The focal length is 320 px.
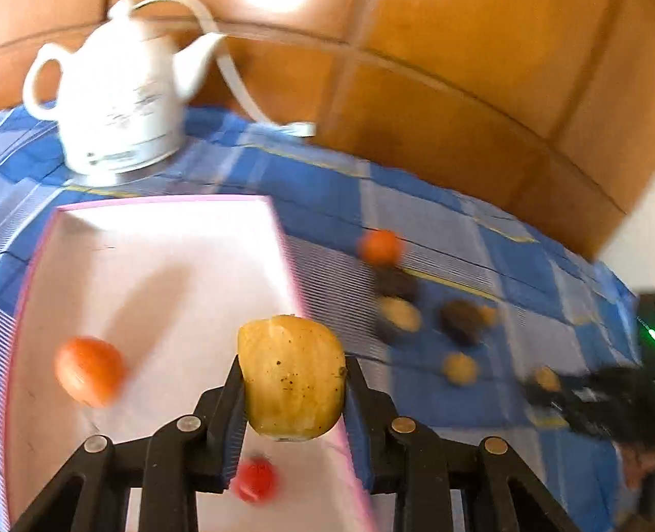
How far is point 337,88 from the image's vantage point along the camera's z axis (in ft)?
1.338

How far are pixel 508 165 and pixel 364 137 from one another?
268 millimetres

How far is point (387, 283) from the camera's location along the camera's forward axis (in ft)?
0.860

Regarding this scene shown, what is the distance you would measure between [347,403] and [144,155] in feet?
1.024

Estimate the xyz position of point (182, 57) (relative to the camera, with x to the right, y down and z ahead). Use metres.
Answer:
(-0.143, -0.221, 0.248)

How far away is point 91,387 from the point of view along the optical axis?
0.384 ft

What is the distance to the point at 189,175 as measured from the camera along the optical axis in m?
0.311

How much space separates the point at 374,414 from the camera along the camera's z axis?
80 mm

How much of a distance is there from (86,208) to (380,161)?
424 mm

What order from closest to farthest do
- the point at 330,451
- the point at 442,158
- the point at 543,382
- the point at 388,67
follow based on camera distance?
the point at 330,451 < the point at 543,382 < the point at 388,67 < the point at 442,158

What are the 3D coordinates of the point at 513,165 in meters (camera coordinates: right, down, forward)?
(0.339, -0.183, 0.476)

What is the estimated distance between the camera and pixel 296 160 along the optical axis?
39.3 cm

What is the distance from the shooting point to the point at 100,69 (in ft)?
0.628

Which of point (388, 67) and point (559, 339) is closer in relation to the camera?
point (559, 339)

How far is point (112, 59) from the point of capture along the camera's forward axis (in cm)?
19.3

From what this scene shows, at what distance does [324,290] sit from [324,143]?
0.303 metres

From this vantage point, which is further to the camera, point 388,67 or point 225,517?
point 388,67
